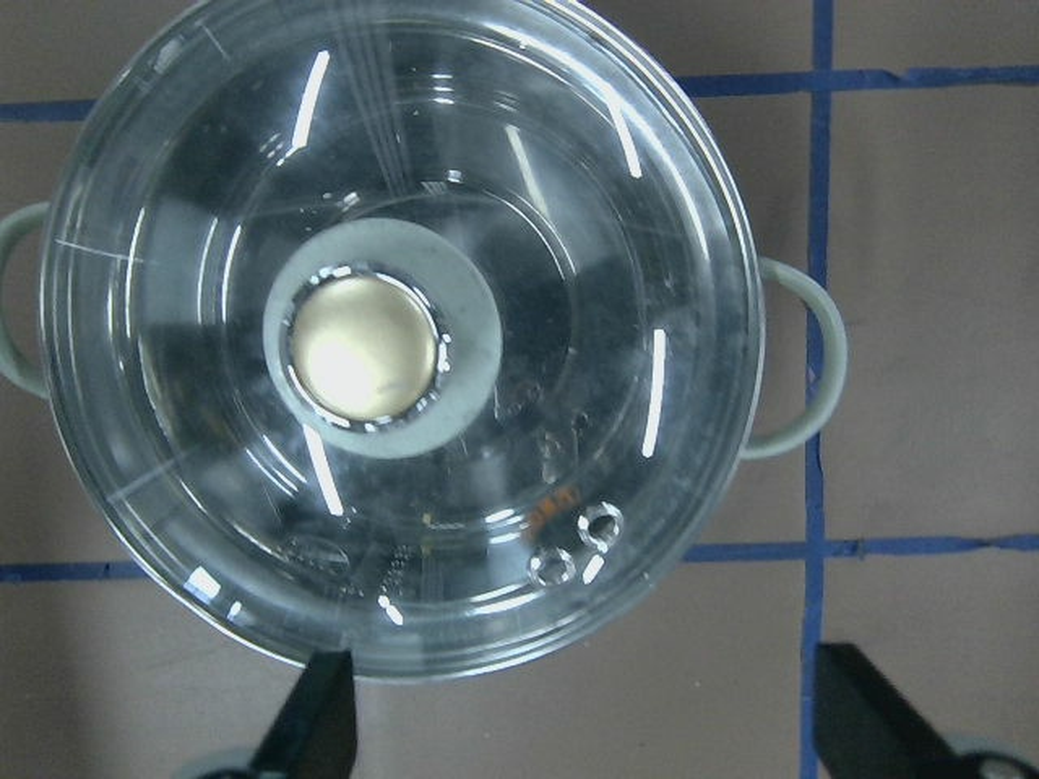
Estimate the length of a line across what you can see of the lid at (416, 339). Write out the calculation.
Actual size ~ 24.3 cm
Endpoints: (46, 339), (760, 339)
Size in the image = 760 - 46 = 714 px
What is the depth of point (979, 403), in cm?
39.4
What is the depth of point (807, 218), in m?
0.382
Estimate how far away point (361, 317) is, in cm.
19.0
